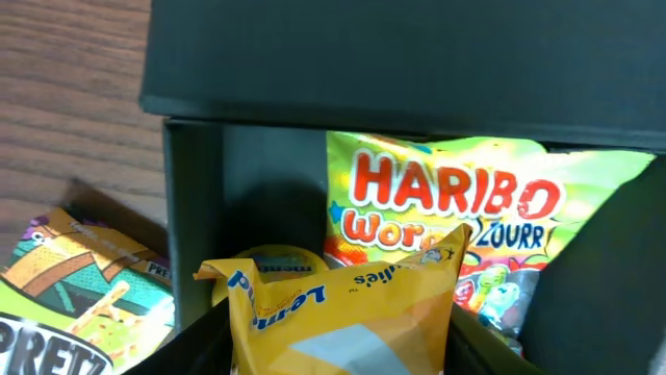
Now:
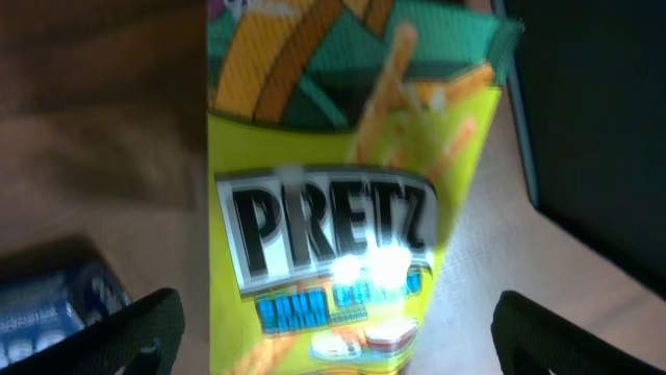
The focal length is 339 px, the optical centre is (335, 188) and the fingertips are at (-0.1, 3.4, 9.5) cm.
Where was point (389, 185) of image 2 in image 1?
[86, 351]
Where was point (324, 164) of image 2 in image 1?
[51, 326]
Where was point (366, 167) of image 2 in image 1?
[76, 337]
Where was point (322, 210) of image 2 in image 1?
[40, 350]
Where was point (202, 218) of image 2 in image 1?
out of view
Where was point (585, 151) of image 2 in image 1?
out of view
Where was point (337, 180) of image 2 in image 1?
[56, 337]
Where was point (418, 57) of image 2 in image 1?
[126, 298]
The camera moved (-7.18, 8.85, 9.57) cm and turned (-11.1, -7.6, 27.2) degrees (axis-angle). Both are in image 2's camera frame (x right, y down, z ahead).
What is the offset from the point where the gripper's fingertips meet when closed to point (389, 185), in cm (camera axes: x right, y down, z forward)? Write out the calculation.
Same point in image 1: (86, 351)
Lens distortion: small
With the camera's turn undone = (86, 351) rotated by (11.1, 7.6, -27.2) degrees = (236, 340)
Shift in y = 340 - 185 = 155 px
Pixels from centre = 340 - 188 = 152 px
Depth = (focal length * move down - pixels from centre * move ahead) / shift = (339 * 8.85 - 152 * 9.57) / 155 = (3000.15 - 1454.64) / 155 = 1545.51 / 155 = 10.0 cm
Right of the camera = (x - centre x) * depth / focal length = (389 - 335) * 10.0 / 339 = 1.6 cm
Down from the camera = (y - centre y) * depth / focal length = (185 - 188) * 10.0 / 339 = -0.1 cm
From the fingertips = (right, down, depth) - fingertips = (1.6, -0.1, 10.0) - (-0.1, 3.4, 9.5) = (1.7, -3.5, 0.5) cm
Between the fingers? no
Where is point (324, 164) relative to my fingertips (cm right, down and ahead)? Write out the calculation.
Same point in image 1: (51, 326)
Lens distortion: small
With the camera's turn undone = (51, 326) rotated by (11.1, 7.6, -27.2) degrees = (201, 334)
Shift in y = 334 - 164 = 170 px
Pixels from centre = 334 - 188 = 146 px
Depth = (focal length * move down - pixels from centre * move ahead) / shift = (339 * 8.85 - 146 * 9.57) / 170 = (3000.15 - 1397.22) / 170 = 1602.93 / 170 = 9.4 cm
Right of the camera = (x - centre x) * depth / focal length = (324 - 335) * 9.4 / 339 = -0.3 cm
Down from the camera = (y - centre y) * depth / focal length = (164 - 188) * 9.4 / 339 = -0.7 cm
From the fingertips = (right, down, depth) - fingertips = (-0.3, -0.7, 9.4) - (-0.1, 3.4, 9.5) = (-0.2, -4.1, -0.1) cm
Between the fingers? no
